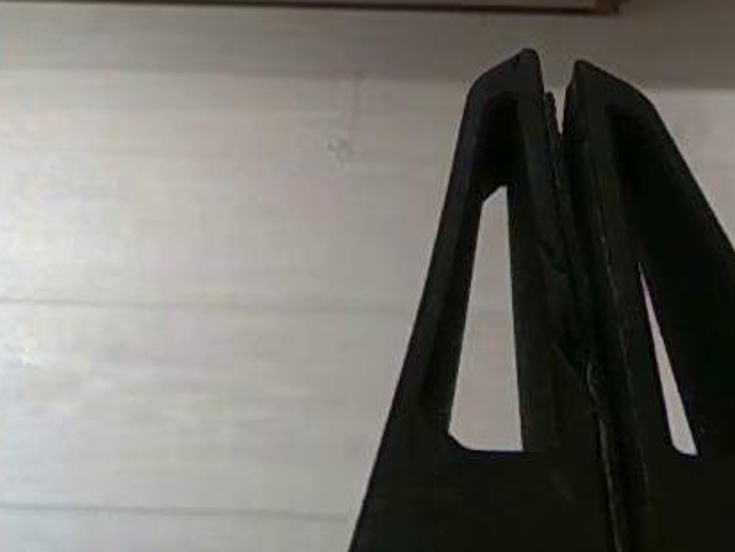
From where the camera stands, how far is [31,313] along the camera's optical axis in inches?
40.31

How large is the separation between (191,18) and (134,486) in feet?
1.965

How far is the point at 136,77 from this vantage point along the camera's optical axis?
1.236 metres

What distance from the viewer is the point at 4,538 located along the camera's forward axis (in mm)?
882

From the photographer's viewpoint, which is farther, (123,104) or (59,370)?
(123,104)

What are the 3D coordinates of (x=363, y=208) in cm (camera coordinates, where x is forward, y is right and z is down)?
(109.5, -0.2, -6.7)

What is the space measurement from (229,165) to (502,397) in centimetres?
39.1

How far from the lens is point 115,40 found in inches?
50.45

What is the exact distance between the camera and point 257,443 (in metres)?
0.927

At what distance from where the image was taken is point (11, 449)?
0.933 m

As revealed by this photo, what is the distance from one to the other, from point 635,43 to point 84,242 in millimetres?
616

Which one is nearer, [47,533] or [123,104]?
[47,533]

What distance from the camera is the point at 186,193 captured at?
1115mm

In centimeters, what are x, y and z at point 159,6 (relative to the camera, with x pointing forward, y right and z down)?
(132.0, -23.6, -31.2)

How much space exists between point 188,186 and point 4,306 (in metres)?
0.201

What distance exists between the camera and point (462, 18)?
1.283 meters

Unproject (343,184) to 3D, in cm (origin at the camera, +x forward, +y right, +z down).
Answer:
(111.4, -2.1, -9.0)

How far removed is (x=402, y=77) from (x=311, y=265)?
0.913 ft

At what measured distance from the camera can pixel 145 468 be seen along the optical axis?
91.5 centimetres

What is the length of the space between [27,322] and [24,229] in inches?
4.44
